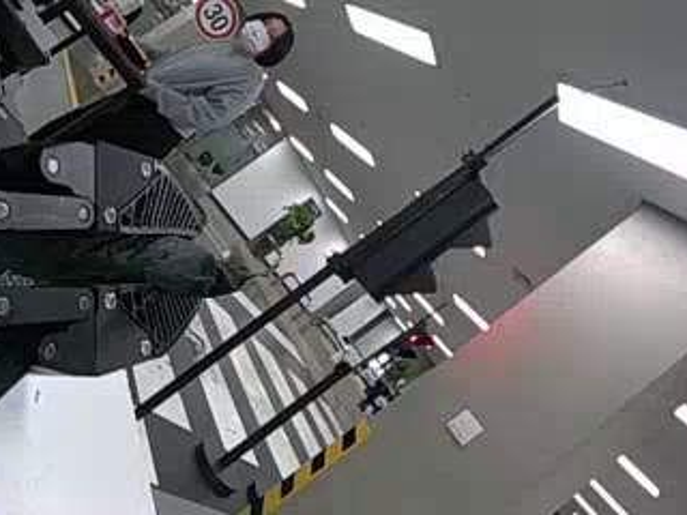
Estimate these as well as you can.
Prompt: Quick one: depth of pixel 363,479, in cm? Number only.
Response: 218.0

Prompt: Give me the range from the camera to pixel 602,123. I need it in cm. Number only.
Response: 233.4

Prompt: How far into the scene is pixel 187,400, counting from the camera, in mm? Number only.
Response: 2740

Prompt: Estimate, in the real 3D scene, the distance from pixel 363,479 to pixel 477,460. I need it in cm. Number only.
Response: 53.5

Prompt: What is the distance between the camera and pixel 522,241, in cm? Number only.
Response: 407.7

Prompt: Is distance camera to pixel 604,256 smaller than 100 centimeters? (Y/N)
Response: N.

